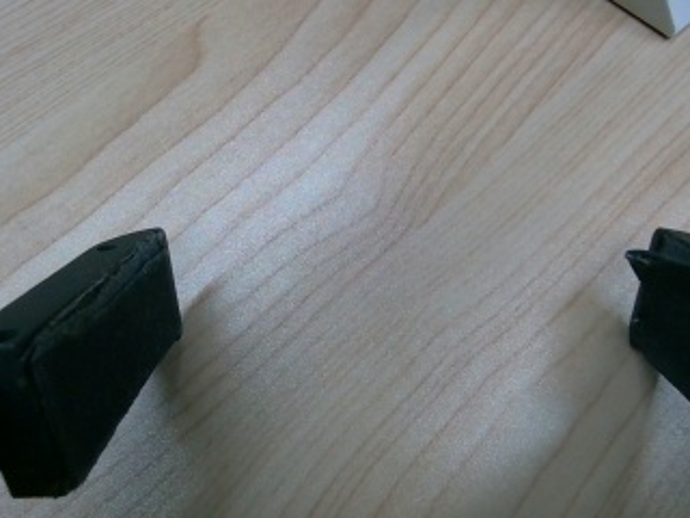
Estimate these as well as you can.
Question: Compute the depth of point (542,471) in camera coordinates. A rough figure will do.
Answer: Around 0.09 metres

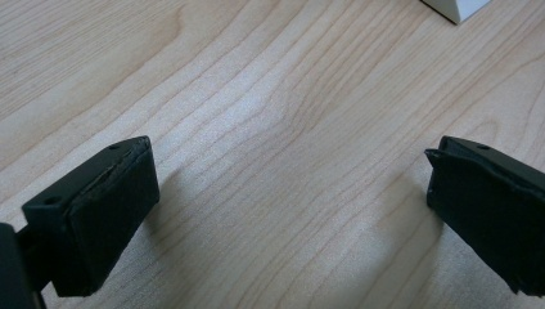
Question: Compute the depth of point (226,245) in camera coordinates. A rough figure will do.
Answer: Around 0.09 metres

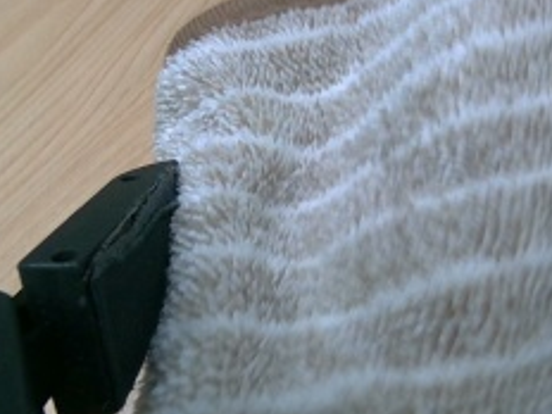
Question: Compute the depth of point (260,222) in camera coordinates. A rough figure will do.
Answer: Around 0.10 metres

